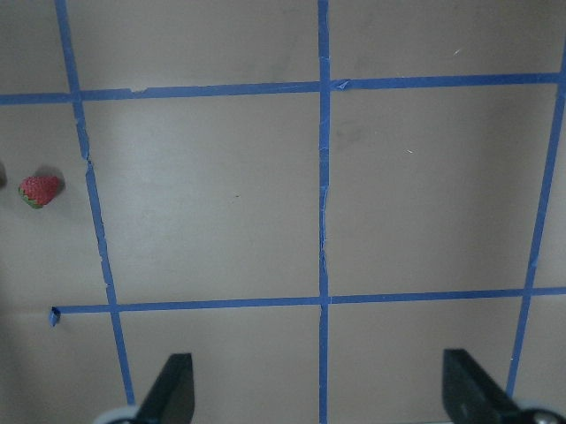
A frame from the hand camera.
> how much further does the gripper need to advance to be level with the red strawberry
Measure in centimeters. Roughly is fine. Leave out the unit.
24
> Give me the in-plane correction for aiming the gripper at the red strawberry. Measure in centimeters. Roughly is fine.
25 to the left, then 5 up
